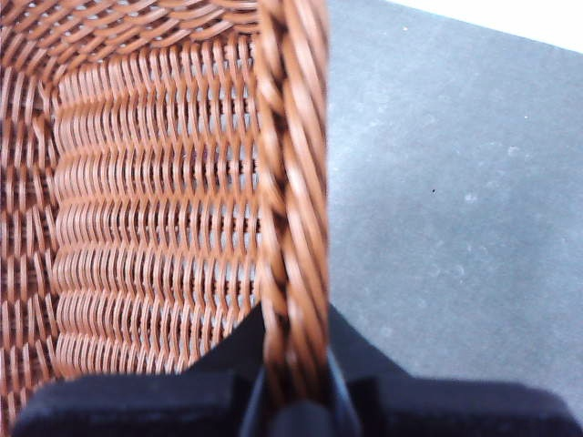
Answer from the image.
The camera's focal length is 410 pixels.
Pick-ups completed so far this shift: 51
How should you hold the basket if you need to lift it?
I should grip its thick braided rim firmly but gently, and lift slowly so it stays level.
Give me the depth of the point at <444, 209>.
approximately 0.461m
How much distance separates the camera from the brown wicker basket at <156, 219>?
approximately 0.196m
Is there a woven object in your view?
Yes, I can see a brown woven basket.
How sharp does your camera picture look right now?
It is a bit soft and grainy, with the part nearest the gripper looking blurry.
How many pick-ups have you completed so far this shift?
51 pick-ups.
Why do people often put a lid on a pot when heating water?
A lid keeps the heat in, so the water boils sooner and uses less energy.
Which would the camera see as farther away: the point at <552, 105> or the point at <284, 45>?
the point at <552, 105>
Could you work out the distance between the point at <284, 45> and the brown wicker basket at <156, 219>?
approximately 0.133m
